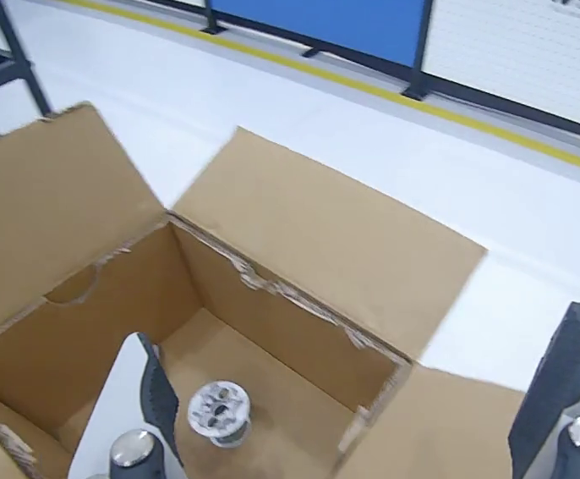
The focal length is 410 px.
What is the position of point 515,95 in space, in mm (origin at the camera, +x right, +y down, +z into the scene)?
(1136, -742, 2014)

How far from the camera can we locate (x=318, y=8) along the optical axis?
2420mm

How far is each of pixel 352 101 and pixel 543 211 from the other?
3.730 feet

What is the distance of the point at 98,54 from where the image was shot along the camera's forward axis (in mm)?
2622

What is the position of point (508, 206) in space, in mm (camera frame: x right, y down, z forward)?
(892, -130, 1606)

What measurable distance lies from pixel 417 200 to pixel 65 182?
56.29 inches

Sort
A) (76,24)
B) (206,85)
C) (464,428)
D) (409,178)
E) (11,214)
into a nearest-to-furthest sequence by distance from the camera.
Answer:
1. (464,428)
2. (11,214)
3. (409,178)
4. (206,85)
5. (76,24)

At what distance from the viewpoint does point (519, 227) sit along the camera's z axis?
152.2cm

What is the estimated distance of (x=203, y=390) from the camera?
1.326 ft

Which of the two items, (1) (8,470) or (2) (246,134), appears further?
(2) (246,134)

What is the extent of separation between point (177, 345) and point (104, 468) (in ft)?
1.471

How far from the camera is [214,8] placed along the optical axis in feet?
9.370

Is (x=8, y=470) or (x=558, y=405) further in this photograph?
(x=8, y=470)

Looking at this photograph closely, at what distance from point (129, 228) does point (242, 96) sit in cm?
195.9

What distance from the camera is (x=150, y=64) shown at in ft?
8.259

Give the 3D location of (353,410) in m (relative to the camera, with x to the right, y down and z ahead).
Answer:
(0.065, 0.192, 0.431)

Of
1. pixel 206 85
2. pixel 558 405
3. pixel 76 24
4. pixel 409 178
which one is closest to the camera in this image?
pixel 558 405

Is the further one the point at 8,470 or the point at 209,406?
the point at 209,406

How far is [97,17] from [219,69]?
1.167m

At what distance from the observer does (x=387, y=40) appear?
2.275 meters

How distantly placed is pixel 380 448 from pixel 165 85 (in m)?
2.389

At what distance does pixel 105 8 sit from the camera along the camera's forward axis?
3193mm

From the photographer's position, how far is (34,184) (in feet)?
1.298
